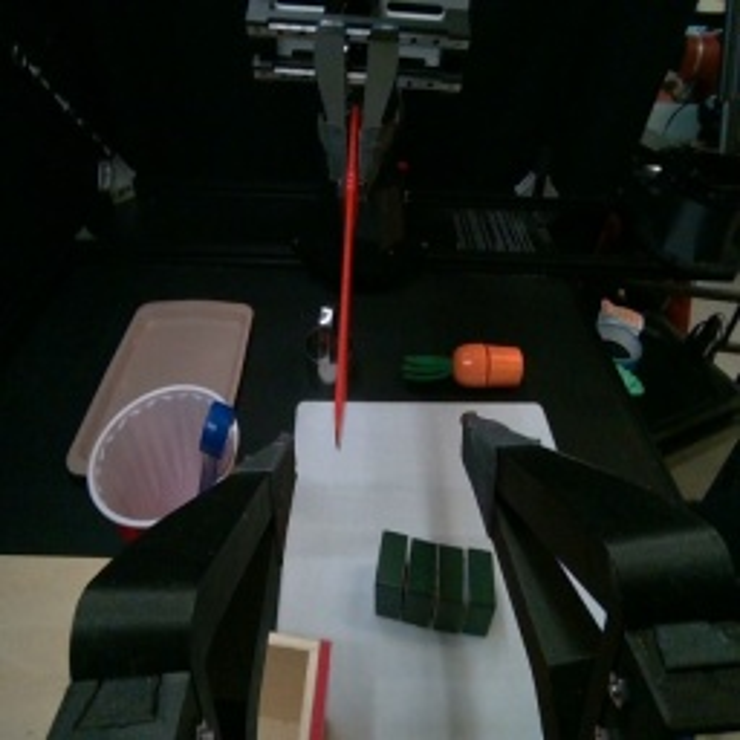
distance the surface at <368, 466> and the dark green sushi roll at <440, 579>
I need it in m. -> 0.123
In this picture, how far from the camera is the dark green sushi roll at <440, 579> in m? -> 0.312
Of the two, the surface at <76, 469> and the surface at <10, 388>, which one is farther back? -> surface at <10, 388>
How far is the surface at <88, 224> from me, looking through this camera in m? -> 0.622
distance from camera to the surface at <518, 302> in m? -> 0.572
